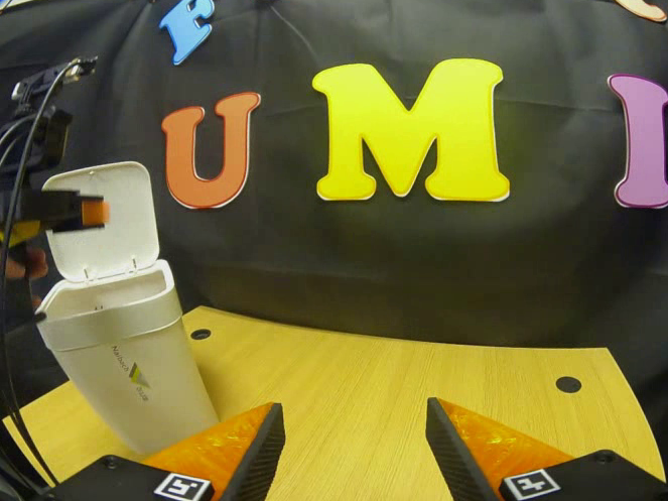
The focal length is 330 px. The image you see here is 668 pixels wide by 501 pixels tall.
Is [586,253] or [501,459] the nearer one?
[501,459]

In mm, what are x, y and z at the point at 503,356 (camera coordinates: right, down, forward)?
(354, 252, 577)

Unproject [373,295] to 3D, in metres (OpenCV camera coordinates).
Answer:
(0.081, 0.106, 0.654)

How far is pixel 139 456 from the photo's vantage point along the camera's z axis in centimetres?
32.4

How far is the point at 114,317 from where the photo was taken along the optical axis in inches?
10.09

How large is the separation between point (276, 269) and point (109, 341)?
0.461 m

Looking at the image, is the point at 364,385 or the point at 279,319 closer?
the point at 364,385

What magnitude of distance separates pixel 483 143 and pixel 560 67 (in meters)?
0.267

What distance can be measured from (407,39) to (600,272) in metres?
0.648

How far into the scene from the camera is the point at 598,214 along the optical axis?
17.31 inches

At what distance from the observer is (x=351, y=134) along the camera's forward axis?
22.29 inches

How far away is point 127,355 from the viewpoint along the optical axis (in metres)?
0.277

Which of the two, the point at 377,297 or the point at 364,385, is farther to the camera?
the point at 377,297

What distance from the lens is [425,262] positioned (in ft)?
1.941

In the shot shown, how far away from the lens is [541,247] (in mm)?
503

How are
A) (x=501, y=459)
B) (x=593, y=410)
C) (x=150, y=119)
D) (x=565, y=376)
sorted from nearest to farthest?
(x=501, y=459), (x=593, y=410), (x=565, y=376), (x=150, y=119)

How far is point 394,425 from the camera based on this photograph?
0.427m

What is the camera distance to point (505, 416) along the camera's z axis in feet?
1.331

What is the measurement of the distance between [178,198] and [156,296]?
53.1 cm

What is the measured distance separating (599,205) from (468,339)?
418 mm

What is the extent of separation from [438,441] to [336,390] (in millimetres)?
451

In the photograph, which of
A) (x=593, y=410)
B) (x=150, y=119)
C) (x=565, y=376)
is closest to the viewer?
(x=593, y=410)

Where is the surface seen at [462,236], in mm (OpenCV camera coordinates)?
(232, -30, 549)
